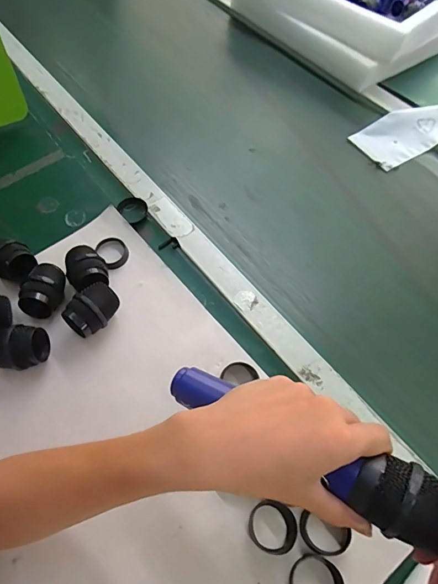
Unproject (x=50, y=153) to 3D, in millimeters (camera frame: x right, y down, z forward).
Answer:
(-263, -212, 600)

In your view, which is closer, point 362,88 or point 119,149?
point 119,149

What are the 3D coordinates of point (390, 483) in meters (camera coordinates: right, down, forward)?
(0.103, 0.118, 0.241)

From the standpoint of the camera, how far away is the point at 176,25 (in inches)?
35.15

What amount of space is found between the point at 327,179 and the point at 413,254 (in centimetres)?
16.8

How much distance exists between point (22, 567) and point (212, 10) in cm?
106.0

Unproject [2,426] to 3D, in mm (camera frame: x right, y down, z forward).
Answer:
(-232, 144, 386)

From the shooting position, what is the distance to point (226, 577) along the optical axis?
33.6cm

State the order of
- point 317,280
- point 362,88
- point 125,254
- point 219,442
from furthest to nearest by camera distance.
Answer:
point 362,88 > point 317,280 > point 125,254 > point 219,442

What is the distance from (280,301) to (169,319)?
0.147m

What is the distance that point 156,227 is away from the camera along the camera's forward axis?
1.754ft

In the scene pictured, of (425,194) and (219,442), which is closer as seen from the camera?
(219,442)

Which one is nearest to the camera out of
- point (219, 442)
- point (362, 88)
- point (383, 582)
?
point (219, 442)

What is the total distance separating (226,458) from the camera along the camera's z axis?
0.223 meters

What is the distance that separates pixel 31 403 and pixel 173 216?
0.306 meters

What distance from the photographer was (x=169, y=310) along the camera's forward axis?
46.8cm

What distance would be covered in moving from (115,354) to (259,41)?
0.773m

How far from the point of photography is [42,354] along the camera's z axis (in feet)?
1.344

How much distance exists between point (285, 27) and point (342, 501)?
83.2 cm

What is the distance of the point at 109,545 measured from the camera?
1.110 feet

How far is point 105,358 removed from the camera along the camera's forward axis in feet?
1.407

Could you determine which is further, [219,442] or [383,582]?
[383,582]

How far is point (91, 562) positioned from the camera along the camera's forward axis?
329 mm
